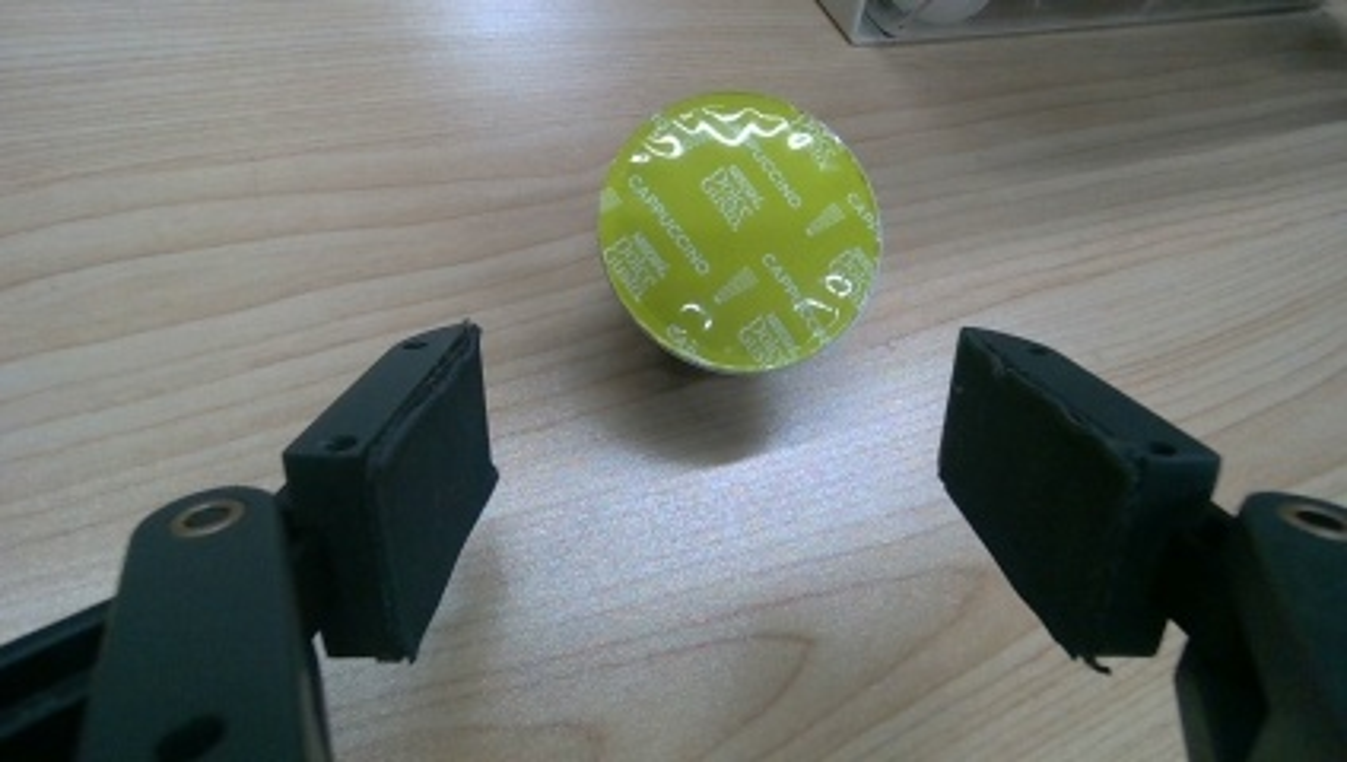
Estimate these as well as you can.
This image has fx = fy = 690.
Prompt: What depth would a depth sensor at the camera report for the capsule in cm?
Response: ~12.3 centimeters

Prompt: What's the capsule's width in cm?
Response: ~5.2 centimeters

